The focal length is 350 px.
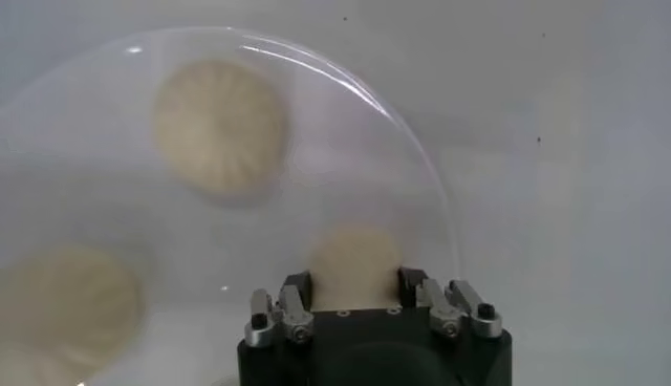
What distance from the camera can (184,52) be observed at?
221 mm

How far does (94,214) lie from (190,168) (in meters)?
0.066

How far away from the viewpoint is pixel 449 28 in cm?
28.5

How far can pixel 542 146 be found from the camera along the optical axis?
0.975 ft

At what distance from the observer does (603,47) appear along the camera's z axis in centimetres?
31.5

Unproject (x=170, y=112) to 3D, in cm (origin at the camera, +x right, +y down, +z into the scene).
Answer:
(-11.1, -5.7, 22.6)

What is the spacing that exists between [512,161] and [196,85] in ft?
0.827

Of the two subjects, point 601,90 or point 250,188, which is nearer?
point 250,188

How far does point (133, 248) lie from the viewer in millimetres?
226

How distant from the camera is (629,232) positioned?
12.25 inches

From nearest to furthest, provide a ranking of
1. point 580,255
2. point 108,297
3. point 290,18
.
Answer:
1. point 108,297
2. point 290,18
3. point 580,255

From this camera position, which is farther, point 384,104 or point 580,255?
point 580,255

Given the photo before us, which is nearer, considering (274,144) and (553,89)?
(274,144)

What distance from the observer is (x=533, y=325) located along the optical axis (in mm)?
287

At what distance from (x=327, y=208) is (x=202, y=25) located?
159 mm

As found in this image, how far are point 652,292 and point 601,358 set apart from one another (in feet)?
0.262

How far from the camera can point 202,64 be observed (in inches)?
8.85

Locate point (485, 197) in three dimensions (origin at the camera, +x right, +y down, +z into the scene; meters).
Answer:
(0.121, -0.002, 0.284)

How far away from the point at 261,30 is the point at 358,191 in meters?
0.139

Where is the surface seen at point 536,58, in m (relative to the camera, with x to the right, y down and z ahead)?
(0.174, -0.124, 0.300)

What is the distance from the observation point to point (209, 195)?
23.6cm

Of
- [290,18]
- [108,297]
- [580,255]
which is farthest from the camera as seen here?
[580,255]

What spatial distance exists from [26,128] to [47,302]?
10.4cm
